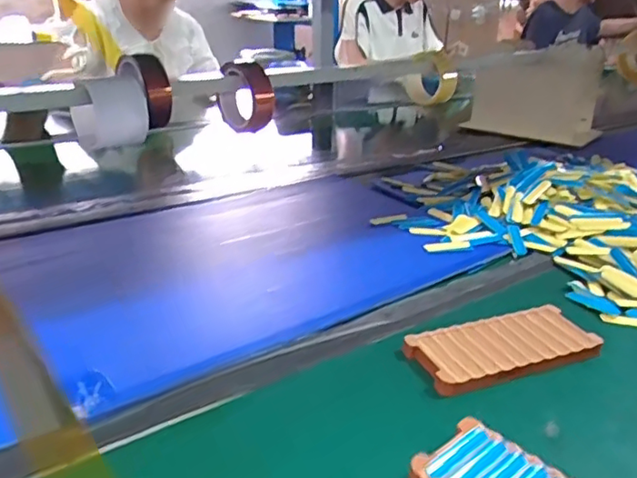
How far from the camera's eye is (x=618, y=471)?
436 millimetres

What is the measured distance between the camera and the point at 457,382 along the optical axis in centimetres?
49.8

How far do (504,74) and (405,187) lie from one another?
0.649 metres

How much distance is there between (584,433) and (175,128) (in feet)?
5.904

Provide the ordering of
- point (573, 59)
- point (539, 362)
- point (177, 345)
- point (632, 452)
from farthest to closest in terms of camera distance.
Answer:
1. point (573, 59)
2. point (177, 345)
3. point (539, 362)
4. point (632, 452)

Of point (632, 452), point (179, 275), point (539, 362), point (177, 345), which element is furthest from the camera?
point (179, 275)

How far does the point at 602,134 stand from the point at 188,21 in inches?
53.86

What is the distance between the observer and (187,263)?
954mm

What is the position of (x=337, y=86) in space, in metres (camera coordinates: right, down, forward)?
(0.053, -0.419, 1.637)

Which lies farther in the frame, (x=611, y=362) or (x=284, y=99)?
(x=284, y=99)

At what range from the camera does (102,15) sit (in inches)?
73.98

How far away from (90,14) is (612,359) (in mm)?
1807

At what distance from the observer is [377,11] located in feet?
8.300

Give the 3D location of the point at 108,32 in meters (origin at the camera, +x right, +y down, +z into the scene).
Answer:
(-0.654, -0.646, 1.893)

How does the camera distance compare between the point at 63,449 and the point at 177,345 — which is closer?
the point at 63,449

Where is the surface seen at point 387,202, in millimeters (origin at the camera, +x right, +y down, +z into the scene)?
(113, -60, 967)

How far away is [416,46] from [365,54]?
255 millimetres

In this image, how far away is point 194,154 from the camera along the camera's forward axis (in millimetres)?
2067

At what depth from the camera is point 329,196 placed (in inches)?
39.00

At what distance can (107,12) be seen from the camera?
1885 mm

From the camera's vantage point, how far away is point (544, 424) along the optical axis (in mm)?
466

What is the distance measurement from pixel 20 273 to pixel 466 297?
1.937 feet

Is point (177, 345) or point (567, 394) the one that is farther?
point (177, 345)
